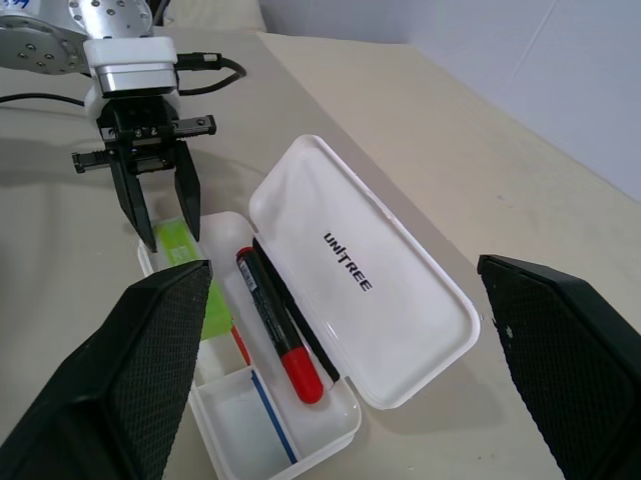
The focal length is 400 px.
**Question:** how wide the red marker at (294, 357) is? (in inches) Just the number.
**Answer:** 0.6

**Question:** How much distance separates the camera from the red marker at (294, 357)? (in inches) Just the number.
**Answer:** 9.7

